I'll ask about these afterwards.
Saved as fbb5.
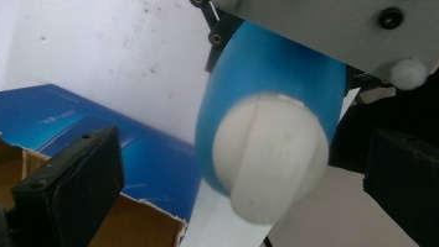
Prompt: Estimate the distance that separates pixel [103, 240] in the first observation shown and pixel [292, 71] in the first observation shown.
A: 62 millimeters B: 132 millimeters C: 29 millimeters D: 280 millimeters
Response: D

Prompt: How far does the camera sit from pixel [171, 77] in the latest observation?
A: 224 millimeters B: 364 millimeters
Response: B

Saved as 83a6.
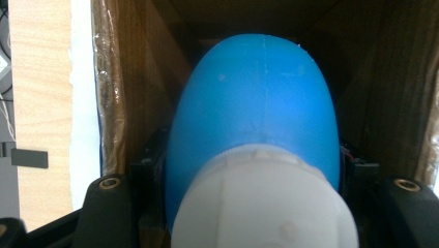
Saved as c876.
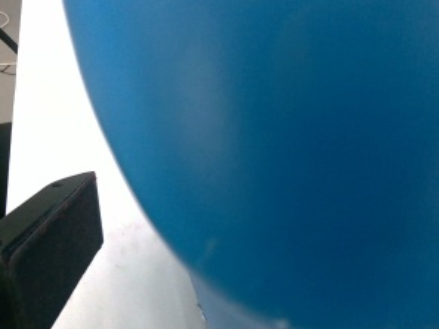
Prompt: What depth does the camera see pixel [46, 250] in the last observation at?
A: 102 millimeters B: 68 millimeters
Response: B

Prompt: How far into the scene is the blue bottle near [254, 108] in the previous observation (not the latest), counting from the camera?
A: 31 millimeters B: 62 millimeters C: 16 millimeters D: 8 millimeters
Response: B

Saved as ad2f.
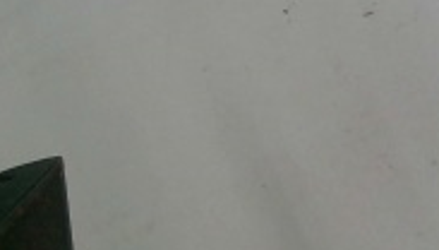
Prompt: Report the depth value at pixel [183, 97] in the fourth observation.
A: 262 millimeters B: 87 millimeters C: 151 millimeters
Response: A

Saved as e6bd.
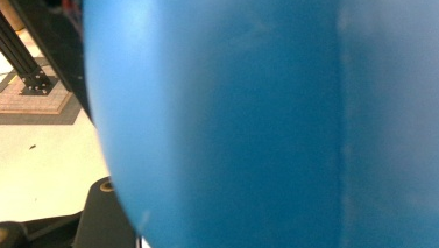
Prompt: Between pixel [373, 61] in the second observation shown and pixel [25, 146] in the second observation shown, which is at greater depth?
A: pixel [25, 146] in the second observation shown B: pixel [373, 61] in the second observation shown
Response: A

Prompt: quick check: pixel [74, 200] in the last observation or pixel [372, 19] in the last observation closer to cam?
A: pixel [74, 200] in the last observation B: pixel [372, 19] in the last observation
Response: B

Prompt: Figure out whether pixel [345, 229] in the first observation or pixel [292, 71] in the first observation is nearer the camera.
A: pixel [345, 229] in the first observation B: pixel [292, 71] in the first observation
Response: B

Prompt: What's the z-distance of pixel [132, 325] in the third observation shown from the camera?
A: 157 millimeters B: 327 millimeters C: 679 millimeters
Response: A

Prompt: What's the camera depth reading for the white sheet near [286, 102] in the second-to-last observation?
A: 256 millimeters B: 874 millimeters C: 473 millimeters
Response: A

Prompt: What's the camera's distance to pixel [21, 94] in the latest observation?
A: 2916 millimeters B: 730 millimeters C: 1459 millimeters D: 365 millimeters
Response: C

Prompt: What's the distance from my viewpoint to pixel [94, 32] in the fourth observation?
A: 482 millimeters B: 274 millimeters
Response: B

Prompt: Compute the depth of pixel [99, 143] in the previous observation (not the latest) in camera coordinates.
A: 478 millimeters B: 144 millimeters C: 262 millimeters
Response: C

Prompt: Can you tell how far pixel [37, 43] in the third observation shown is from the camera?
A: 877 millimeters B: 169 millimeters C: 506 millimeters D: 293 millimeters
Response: D

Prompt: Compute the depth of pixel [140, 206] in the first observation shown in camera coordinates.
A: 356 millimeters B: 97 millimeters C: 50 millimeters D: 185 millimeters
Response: A

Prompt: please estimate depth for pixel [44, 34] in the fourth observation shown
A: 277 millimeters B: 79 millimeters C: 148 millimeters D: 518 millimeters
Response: A

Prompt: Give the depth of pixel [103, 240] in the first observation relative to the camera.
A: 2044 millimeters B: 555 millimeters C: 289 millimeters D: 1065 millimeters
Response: C

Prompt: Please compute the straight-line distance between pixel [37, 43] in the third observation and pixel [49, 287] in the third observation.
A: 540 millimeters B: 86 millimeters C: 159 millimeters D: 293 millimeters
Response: D

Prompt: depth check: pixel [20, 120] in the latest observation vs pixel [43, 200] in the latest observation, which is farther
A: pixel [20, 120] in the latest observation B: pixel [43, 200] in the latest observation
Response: A

